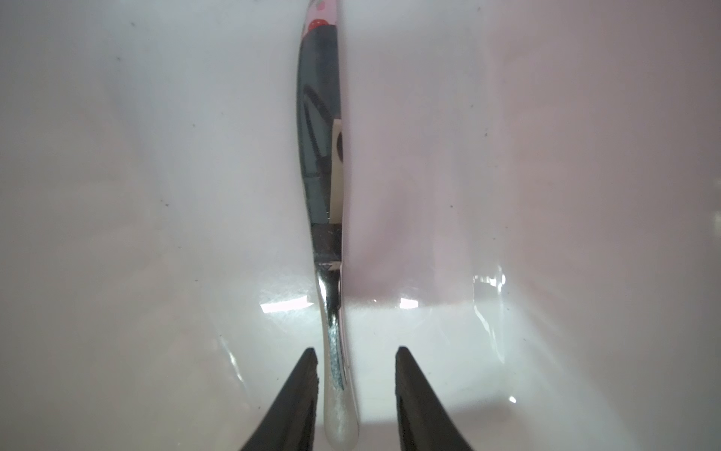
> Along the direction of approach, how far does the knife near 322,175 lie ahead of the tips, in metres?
0.027 metres
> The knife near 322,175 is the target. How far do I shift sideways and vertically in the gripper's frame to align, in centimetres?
Left by 1.1 centimetres; up by 6.0 centimetres
